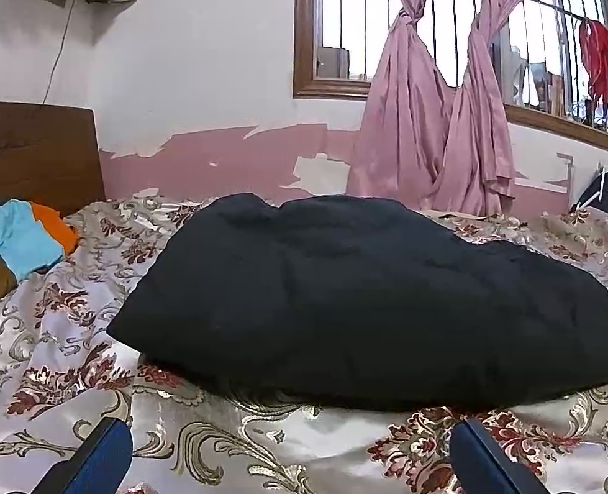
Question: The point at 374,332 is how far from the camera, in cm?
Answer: 29.2

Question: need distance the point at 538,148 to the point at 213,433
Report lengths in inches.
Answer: 66.6

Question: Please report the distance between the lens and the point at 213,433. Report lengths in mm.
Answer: 263

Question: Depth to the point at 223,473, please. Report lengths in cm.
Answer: 23.6

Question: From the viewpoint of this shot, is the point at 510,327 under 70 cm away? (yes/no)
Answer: yes

